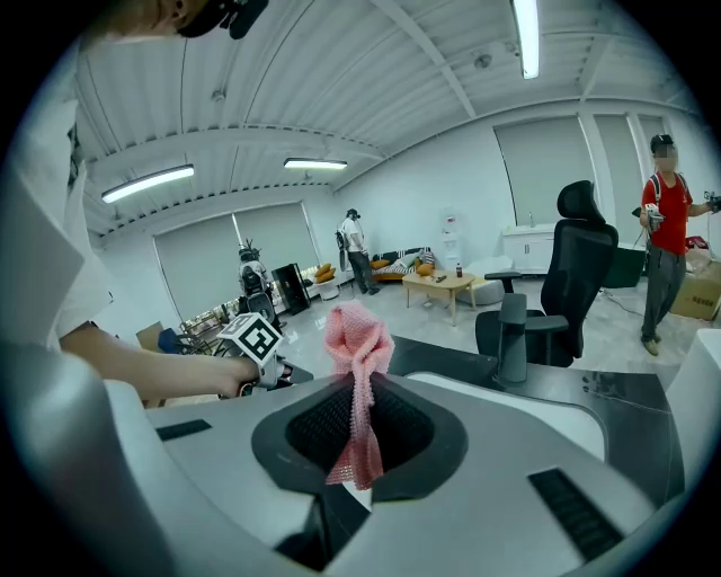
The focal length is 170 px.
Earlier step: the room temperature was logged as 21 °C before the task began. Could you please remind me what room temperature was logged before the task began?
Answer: 21 °C
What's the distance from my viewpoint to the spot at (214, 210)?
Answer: 2.54 metres
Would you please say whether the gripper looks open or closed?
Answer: The gripper appears to be closed, with a cloth held at its tip.
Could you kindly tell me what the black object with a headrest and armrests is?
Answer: It is an office chair.
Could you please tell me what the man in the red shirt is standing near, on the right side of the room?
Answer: He is standing next to a cardboard box.
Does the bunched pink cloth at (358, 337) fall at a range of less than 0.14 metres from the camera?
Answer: yes
